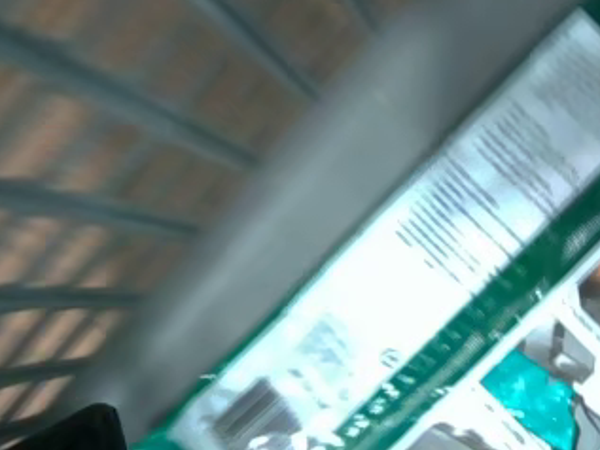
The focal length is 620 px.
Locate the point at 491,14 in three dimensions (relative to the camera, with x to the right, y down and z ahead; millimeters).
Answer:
(82, -91, 254)

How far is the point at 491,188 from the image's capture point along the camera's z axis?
0.244 metres

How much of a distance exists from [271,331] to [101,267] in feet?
0.251

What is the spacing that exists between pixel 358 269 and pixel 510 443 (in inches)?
3.67

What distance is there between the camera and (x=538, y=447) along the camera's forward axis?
22.9 cm

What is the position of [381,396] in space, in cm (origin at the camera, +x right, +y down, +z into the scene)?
(3.3, 7.0, 24.9)

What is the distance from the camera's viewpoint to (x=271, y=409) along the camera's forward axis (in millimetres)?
262

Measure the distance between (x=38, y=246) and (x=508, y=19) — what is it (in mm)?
197

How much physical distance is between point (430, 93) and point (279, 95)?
7.2 centimetres

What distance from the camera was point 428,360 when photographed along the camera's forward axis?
0.244m

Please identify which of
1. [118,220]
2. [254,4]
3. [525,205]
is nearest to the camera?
[254,4]

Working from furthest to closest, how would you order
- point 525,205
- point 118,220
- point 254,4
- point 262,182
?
point 262,182
point 525,205
point 118,220
point 254,4

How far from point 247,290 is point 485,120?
0.419 ft

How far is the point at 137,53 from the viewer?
0.164m

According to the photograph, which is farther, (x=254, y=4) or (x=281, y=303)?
(x=281, y=303)

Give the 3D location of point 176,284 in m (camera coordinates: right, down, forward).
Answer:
(-0.050, 0.025, 0.272)

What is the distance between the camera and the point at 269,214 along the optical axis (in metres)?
0.277

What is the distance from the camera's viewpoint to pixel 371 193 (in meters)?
0.265

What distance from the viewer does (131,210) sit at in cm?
21.4

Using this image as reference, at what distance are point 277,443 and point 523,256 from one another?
0.127 metres

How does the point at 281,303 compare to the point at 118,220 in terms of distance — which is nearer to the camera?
the point at 118,220

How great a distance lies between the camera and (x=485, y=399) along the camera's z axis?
23.7 cm

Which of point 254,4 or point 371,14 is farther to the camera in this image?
point 371,14
